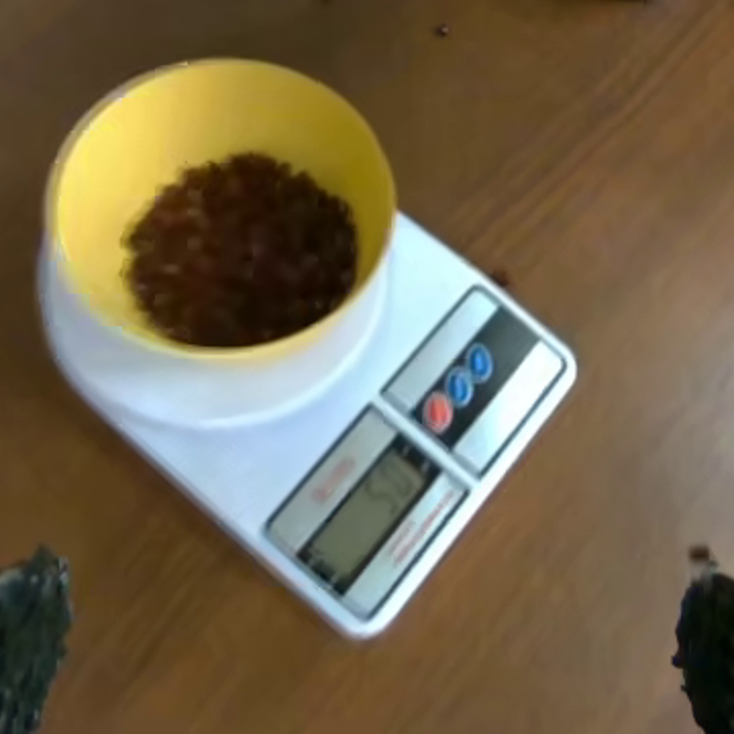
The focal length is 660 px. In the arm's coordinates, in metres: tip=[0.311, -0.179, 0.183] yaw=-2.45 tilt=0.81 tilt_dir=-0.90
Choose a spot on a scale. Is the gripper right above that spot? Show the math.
Scale: pixel (339, 449)
Going straight down, the gripper lands at: (370, 607)
Error right in the picture ≈ -0.014 m
Error up in the picture ≈ 0.061 m
Picture right, in the arm's axes = (cos(yaw), sin(yaw)) = (cos(-2.45), sin(-2.45)) = (-0.770, -0.638)
Picture up, in the arm's axes = (-sin(yaw), cos(yaw)) = (0.638, -0.770)
Move = error right * picture right + error up * picture up = -0.014 * (-0.770, -0.638) + 0.061 * (0.638, -0.770) = (0.050, -0.038) m
Target = tip + move = (0.311, -0.179) + (0.050, -0.038) = (0.361, -0.217) m
Distance to move = sqrt(0.050^2 + (-0.038)^2) = 0.063 m
Lined up (within 0.02 m)? 0.063 >= 0.02, so no
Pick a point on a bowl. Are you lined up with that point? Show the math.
Bowl: pixel (200, 111)
Going straight down, the gripper lands at: (370, 607)
Error right in the picture ≈ -0.072 m
Error up in the picture ≈ 0.186 m
Picture right, in the arm's axes = (cos(yaw), sin(yaw)) = (cos(-2.45), sin(-2.45)) = (-0.770, -0.638)
Picture up, in the arm's axes = (-sin(yaw), cos(yaw)) = (0.638, -0.770)
Move = error right * picture right + error up * picture up = -0.072 * (-0.770, -0.638) + 0.186 * (0.638, -0.770) = (0.174, -0.097) m
Target = tip + move = (0.311, -0.179) + (0.174, -0.097) = (0.485, -0.276) m
Distance to move = sqrt(0.174^2 + (-0.097)^2) = 0.199 m
Lined up (within 0.02 m)? 0.199 >= 0.02, so no
